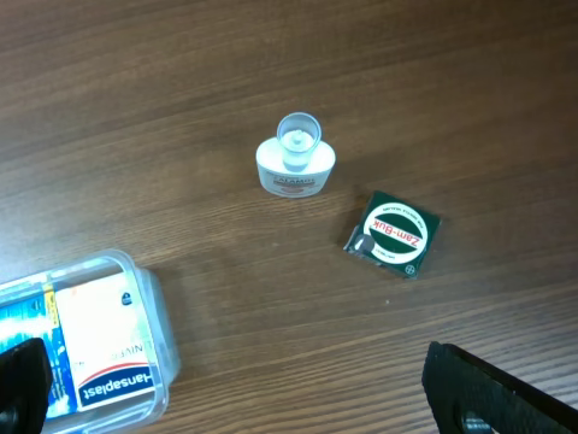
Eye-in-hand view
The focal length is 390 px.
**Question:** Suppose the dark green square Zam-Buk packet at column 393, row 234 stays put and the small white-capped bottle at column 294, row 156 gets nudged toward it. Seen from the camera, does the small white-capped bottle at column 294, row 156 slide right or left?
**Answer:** Right.

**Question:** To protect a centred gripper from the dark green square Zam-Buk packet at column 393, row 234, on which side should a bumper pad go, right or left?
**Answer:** Right.

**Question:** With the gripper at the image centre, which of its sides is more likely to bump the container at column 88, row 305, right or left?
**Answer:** Left.

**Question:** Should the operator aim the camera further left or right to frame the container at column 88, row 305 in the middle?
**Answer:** Left.

